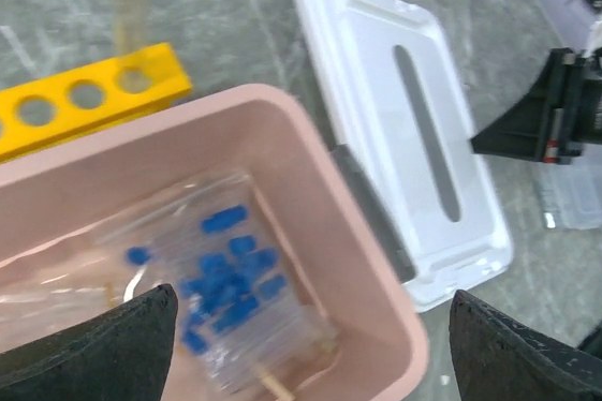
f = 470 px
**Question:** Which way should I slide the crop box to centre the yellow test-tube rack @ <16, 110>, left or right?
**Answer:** left

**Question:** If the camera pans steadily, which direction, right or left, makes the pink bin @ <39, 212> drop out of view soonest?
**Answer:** right

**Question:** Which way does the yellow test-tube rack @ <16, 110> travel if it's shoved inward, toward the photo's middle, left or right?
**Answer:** right

